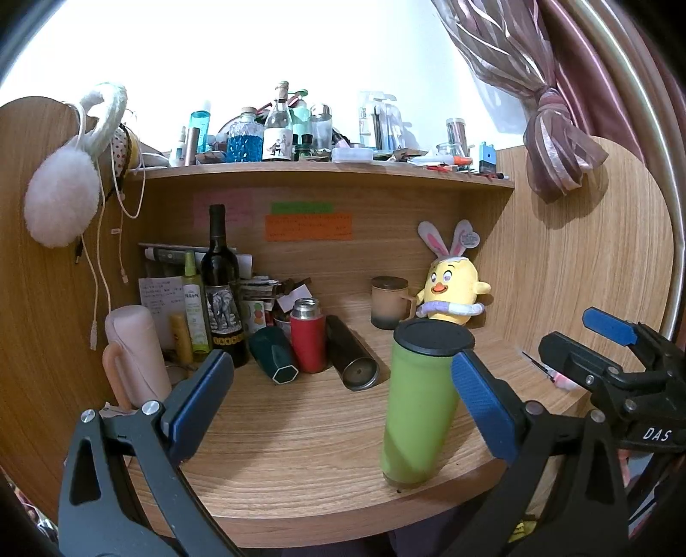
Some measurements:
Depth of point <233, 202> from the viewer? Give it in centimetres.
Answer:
About 56.5 centimetres
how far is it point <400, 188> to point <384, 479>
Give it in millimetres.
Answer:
About 622 millimetres
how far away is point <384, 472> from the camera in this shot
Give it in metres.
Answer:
About 0.222 metres
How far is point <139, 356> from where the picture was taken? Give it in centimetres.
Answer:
About 26.7 centimetres
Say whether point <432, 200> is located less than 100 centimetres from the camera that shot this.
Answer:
Yes
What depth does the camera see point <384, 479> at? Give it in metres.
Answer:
About 0.225 metres
